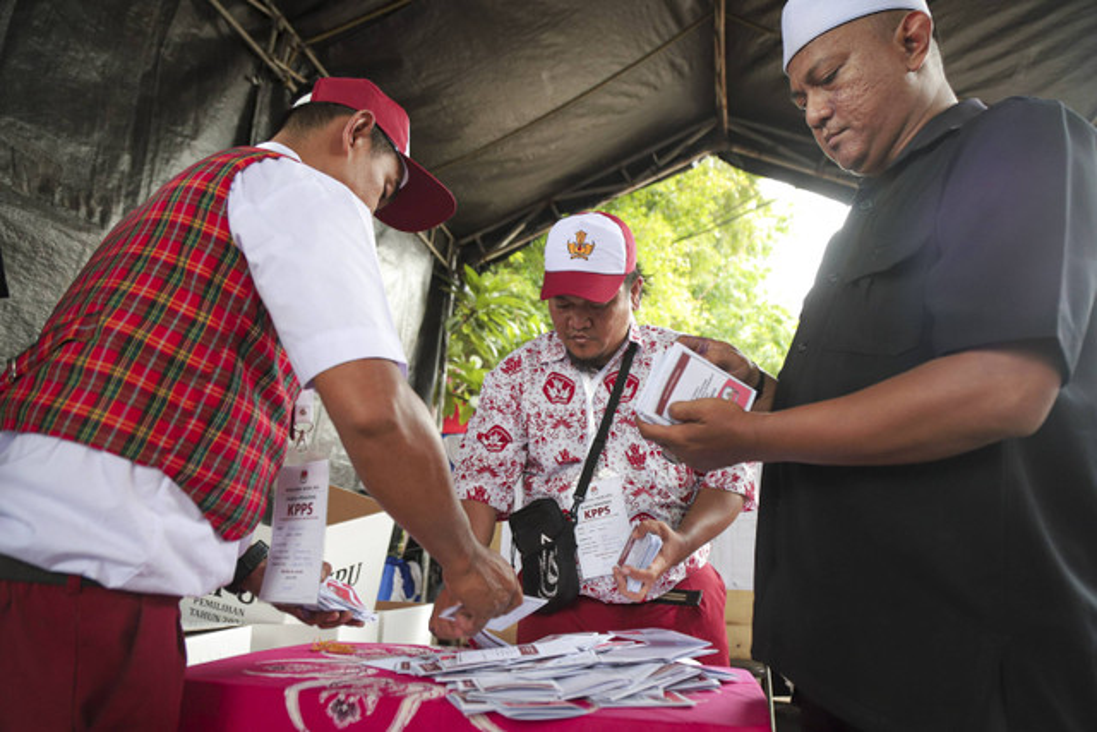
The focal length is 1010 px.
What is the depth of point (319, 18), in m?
2.956
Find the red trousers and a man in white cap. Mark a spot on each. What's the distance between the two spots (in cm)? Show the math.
Red trousers: pixel (645, 616), depth ≈ 187.8 cm
Man in white cap: pixel (563, 431), depth ≈ 199.8 cm
Gap in the image plane ≈ 36.9 cm
Depth gap = 199.8 - 187.8 = 12.0 cm
Straight-line distance = √(gap in the image plane² + depth gap²) = √(36.9² + 12.0²) = 38.8 cm
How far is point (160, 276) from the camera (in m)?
1.262
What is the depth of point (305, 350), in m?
1.230
